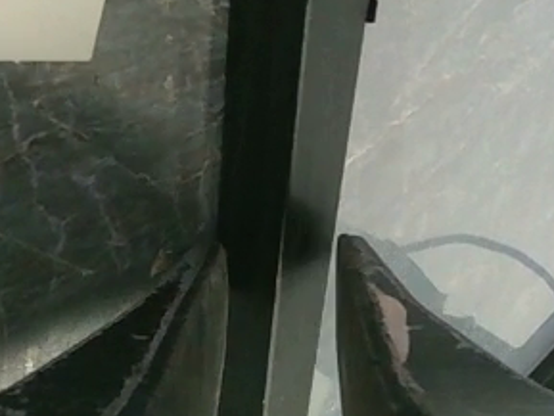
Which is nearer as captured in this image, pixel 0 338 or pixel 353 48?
pixel 0 338

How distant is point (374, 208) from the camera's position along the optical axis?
0.637ft

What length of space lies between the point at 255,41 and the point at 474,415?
0.238 ft

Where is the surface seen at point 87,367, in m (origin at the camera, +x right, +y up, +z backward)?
(-0.020, -0.017, -0.089)

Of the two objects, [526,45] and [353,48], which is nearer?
[353,48]

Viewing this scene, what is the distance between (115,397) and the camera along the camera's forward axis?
0.081m

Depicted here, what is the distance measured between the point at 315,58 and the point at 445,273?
13.3 cm

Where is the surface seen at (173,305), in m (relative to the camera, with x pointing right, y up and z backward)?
(-0.013, -0.012, -0.108)

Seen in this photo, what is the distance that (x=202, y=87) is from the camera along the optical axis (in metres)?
0.130

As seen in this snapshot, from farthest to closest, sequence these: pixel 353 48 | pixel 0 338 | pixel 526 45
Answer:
pixel 526 45 > pixel 353 48 > pixel 0 338

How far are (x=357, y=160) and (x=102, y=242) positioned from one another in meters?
0.068

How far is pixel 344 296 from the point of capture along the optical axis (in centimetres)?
12.0

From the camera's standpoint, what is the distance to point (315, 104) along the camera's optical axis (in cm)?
13.7

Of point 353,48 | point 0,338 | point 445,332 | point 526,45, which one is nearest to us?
point 445,332

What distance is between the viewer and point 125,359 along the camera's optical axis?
0.091 metres

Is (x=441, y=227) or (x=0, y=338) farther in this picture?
(x=441, y=227)

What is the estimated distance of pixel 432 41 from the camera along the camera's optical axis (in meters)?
0.179

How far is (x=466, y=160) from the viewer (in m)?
0.224

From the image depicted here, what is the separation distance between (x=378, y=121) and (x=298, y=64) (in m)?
0.052

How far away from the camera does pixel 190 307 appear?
0.358ft

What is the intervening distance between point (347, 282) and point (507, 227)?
16.7 centimetres

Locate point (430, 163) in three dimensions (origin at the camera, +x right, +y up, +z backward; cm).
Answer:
(3.8, 1.1, -20.7)
